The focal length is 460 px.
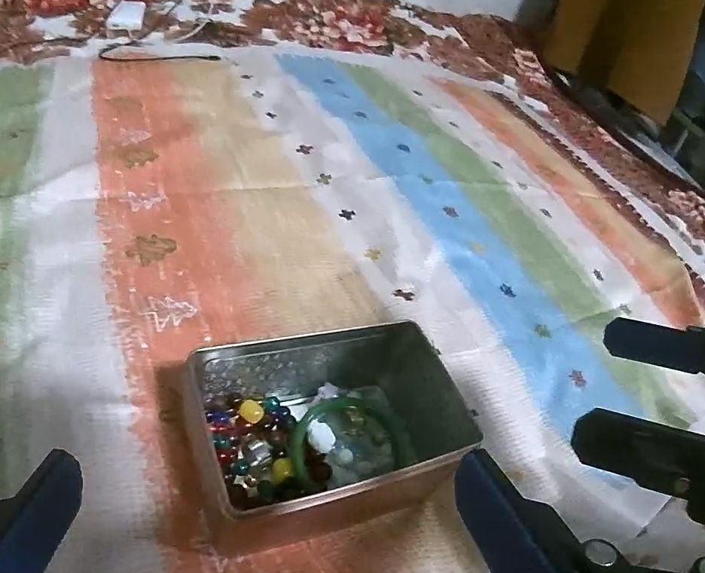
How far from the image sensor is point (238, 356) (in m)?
0.239

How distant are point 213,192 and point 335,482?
29.4 centimetres

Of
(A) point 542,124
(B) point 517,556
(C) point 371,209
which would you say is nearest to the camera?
(B) point 517,556

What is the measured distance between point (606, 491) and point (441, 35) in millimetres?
1123

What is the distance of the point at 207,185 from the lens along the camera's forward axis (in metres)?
0.431

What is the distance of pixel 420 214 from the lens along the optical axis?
1.638 feet

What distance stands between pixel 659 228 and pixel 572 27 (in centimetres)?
72.0

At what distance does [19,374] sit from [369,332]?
224 mm

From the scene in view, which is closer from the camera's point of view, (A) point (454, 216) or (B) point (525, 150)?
(A) point (454, 216)

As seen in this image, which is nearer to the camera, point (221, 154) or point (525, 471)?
point (525, 471)

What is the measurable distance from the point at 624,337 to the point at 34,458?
31.7cm

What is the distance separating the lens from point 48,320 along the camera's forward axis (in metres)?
0.270

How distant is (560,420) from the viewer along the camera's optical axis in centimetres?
35.1

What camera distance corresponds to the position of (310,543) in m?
0.228

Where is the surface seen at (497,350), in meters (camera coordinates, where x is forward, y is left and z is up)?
(0.386, -0.127, -0.053)

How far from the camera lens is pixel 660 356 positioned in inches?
7.24

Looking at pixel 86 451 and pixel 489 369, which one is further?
pixel 489 369

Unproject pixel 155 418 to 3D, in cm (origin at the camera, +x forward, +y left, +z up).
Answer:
(25.1, 11.7, -7.9)

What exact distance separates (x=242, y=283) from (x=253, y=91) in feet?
1.295

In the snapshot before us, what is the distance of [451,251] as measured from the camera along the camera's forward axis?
0.471 m

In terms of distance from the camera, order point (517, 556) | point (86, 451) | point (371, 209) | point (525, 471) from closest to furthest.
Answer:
1. point (517, 556)
2. point (86, 451)
3. point (525, 471)
4. point (371, 209)

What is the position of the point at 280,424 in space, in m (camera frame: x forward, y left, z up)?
(0.269, 0.042, -0.083)

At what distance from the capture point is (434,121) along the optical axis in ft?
2.393
